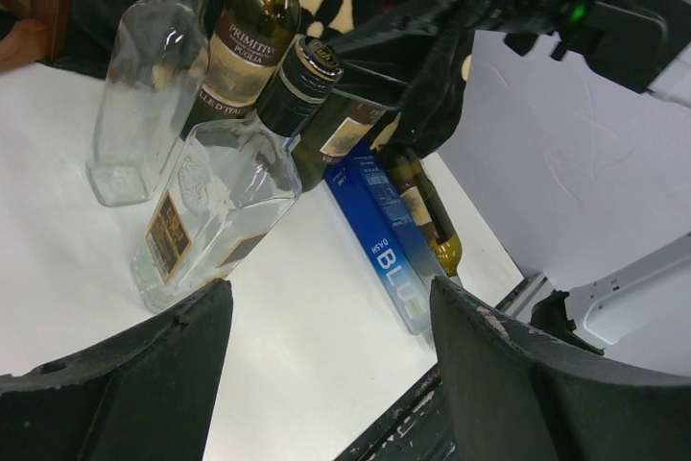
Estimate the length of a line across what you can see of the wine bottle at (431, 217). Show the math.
Actual span: about 20.7 cm
Endpoints: (390, 145), (458, 263)
Span in the image = sqrt((458 - 390)^2 + (263 - 145)^2) = 136 px
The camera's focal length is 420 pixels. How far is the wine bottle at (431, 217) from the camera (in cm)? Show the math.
Depth = focal length * actual span / span in the image = 420 * 20.7 / 136 = 63.9 cm
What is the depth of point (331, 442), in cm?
41.1
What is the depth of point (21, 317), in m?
0.319
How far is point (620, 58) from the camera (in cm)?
28.0
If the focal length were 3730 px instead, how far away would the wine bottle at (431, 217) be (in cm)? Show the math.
Depth = focal length * actual span / span in the image = 3730 * 20.7 / 136 = 567.7 cm
